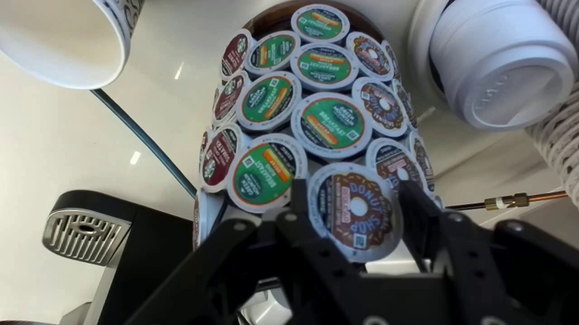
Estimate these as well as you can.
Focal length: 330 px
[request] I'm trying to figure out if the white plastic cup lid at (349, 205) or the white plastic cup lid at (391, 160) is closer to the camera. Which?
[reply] white plastic cup lid at (349, 205)
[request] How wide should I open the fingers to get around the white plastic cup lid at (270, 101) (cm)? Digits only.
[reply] 5.4
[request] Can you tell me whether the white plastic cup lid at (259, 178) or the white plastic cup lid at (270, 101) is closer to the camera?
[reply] white plastic cup lid at (259, 178)
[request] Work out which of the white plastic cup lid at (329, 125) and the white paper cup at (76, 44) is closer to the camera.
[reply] white plastic cup lid
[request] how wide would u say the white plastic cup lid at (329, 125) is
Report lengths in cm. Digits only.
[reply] 5.3
